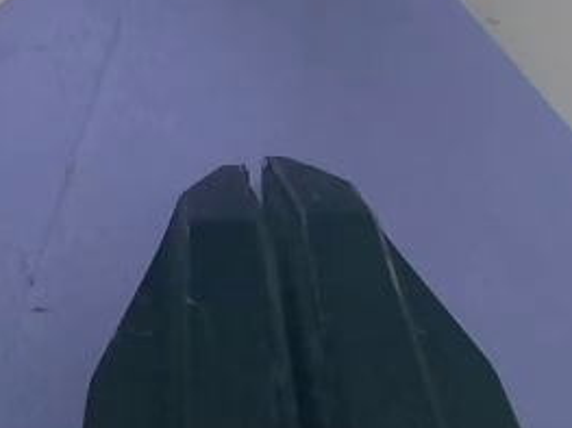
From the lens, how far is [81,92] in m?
0.103

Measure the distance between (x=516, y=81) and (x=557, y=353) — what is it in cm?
4.5

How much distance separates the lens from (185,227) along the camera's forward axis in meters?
0.082

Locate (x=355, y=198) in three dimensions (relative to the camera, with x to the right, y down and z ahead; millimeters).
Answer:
(6, -2, 83)

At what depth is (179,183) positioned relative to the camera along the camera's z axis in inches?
4.03

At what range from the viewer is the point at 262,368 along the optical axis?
0.219 feet

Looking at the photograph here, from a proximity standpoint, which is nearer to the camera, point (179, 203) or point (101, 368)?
point (101, 368)

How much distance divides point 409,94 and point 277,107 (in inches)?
0.82

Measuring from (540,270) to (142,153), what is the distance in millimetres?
55

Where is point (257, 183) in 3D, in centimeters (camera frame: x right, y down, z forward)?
(-0.4, -0.4, 10.3)

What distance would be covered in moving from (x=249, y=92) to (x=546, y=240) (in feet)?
0.150

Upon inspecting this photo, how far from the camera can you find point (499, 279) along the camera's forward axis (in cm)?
11.3

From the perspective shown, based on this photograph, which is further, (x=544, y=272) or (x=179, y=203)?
(x=544, y=272)

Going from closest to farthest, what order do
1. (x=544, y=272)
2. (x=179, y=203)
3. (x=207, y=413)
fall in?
(x=207, y=413), (x=179, y=203), (x=544, y=272)

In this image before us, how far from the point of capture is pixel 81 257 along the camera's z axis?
3.69 inches

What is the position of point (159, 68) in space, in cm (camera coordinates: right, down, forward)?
(-1.6, -1.9, 10.7)

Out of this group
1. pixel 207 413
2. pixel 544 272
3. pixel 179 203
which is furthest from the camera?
pixel 544 272

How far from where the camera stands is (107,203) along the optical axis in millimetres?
97

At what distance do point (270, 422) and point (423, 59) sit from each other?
0.075 meters

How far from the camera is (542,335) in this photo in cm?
11.3

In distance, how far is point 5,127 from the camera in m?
0.101

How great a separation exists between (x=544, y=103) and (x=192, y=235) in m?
0.079
